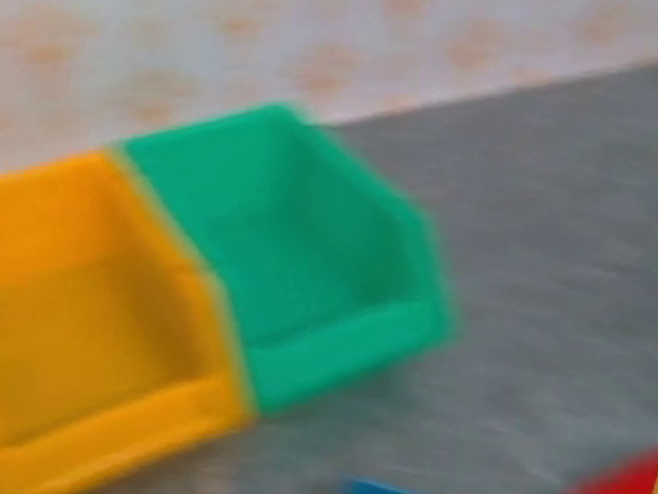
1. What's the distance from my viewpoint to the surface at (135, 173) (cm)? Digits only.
43.5
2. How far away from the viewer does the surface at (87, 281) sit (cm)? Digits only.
47.2
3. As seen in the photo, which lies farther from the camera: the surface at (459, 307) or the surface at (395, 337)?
surface at (459, 307)
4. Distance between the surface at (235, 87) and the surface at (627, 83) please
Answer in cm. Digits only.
36.5
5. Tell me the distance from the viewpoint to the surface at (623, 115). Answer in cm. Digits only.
68.5
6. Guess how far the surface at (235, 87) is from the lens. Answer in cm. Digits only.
61.0
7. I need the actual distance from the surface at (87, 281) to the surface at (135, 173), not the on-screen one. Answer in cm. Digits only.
8.3
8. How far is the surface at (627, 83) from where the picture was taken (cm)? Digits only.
73.2
